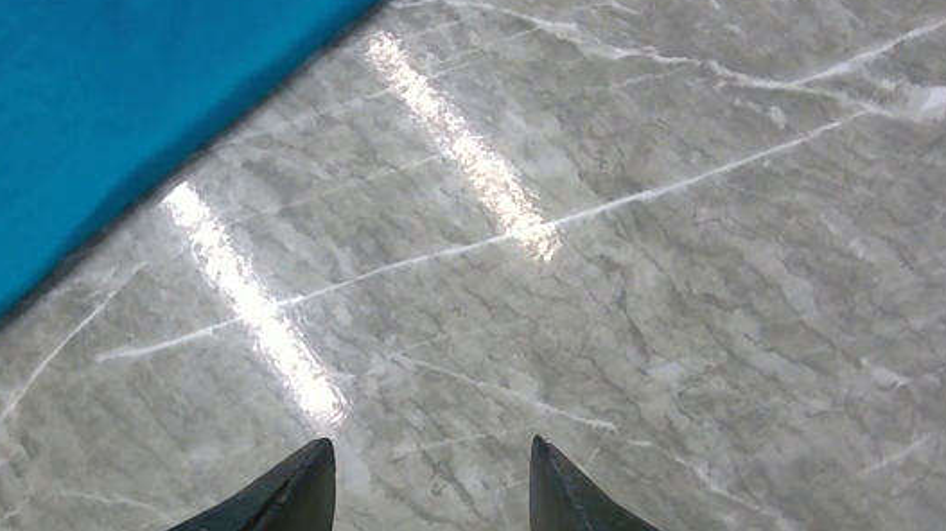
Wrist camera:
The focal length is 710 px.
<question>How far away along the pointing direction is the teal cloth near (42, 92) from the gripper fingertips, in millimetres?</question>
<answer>220 millimetres.</answer>
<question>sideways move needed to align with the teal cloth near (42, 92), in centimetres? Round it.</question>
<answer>Left: 18 centimetres.</answer>
